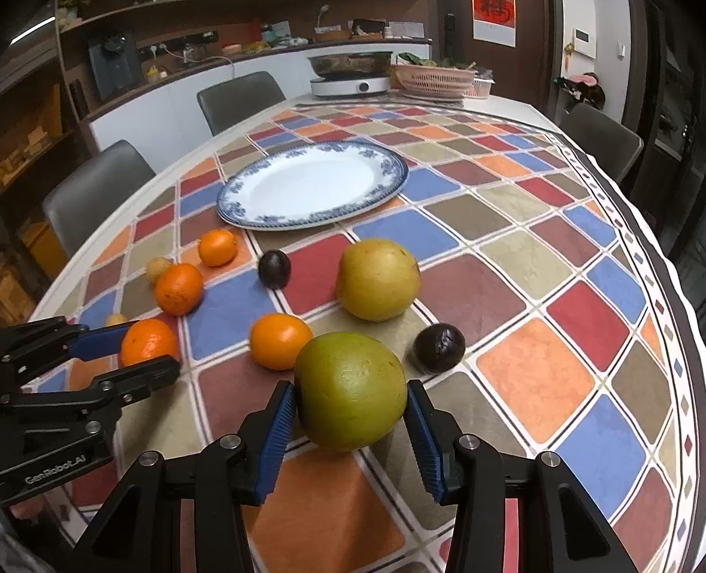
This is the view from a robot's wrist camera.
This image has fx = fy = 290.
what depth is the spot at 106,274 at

25.4 centimetres.

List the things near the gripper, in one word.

Fruit

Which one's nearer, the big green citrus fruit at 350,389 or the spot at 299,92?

The big green citrus fruit at 350,389.

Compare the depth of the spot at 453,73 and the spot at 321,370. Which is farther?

The spot at 453,73.

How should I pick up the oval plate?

Hold it by the rim on both sides and keep it level so it doesn't slip or chip.

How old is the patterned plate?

Can't tell from the photo.

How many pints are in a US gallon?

There are eight US pints in a US gallon.

